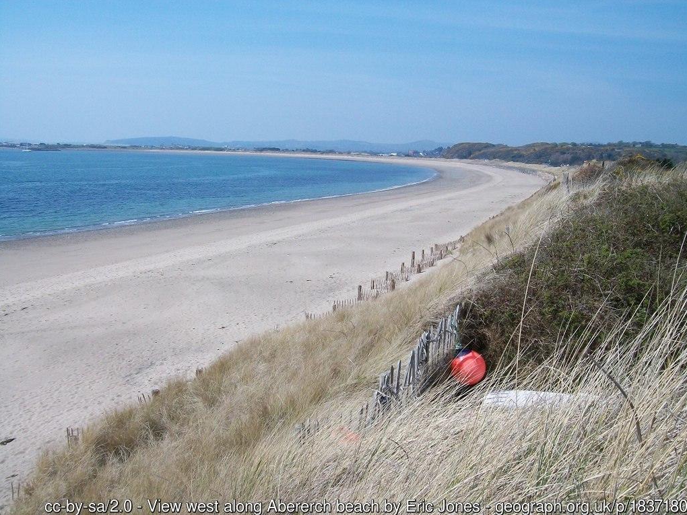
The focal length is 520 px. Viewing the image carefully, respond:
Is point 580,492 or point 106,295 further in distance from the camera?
point 106,295

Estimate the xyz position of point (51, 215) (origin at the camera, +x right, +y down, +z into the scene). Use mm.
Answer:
(-16187, -2353, 29075)

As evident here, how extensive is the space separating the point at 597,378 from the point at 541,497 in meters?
1.15

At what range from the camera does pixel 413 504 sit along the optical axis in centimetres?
252

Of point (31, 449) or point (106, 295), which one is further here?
point (106, 295)

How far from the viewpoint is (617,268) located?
520 cm

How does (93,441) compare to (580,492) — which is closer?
(580,492)

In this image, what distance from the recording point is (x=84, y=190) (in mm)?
42557

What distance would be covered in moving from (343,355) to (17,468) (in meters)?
3.63

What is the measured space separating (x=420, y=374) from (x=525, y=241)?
3.61 meters

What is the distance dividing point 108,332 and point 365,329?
18.3 ft

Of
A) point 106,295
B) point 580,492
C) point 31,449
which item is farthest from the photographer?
point 106,295

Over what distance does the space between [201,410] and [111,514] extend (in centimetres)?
215

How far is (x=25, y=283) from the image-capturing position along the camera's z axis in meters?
14.1

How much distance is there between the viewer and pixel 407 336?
601 cm

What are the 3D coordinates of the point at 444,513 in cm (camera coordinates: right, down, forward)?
(47, 118, 242)

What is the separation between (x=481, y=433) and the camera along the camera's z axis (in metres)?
2.86

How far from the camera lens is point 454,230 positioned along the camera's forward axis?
2236 centimetres

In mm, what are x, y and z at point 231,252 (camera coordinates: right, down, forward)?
(-3756, -181, 17562)

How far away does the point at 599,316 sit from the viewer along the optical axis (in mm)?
4770

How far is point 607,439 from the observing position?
254 cm

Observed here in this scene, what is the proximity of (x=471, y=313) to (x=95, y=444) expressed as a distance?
4.05 meters

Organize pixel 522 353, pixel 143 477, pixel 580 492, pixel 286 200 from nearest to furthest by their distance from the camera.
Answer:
pixel 580 492 < pixel 143 477 < pixel 522 353 < pixel 286 200
